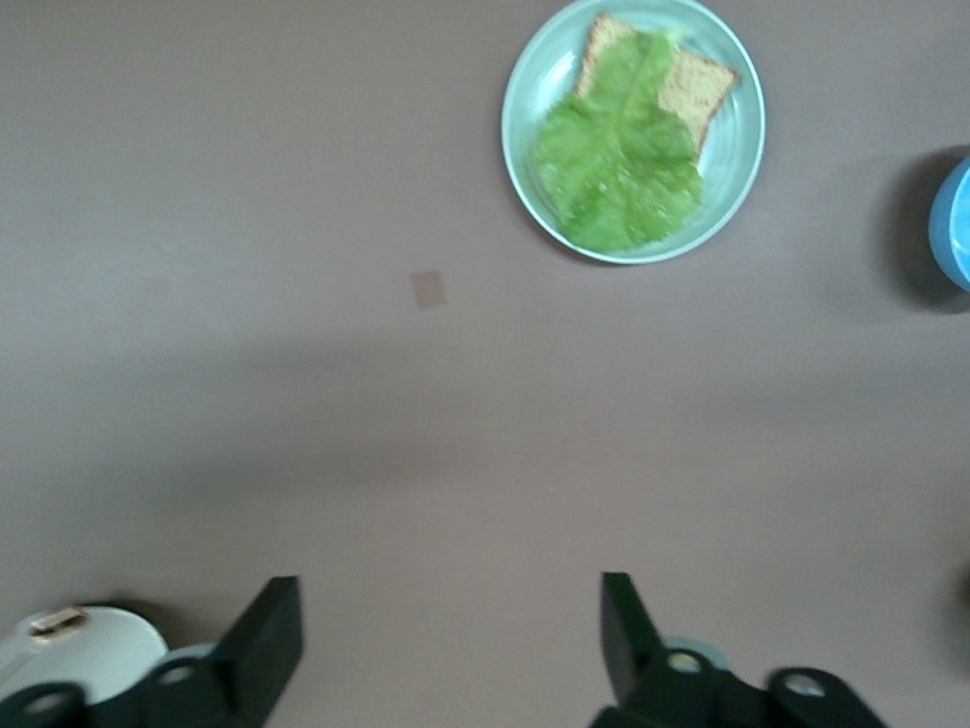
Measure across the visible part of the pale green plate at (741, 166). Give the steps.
Real size: about 20.3 cm
Edge pixels: (500, 132), (766, 132)
Apparent size = 766 - 500 = 266 px
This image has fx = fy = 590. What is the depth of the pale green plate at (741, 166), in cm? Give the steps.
Distance from the camera = focal length * real size / apparent size = 590 * 20.3 / 266 = 45.0 cm
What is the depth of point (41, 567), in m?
0.525
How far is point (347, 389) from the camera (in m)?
0.498
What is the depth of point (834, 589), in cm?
53.0
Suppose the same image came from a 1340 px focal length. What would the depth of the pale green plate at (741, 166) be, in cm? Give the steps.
Distance from the camera = focal length * real size / apparent size = 1340 * 20.3 / 266 = 102.3 cm
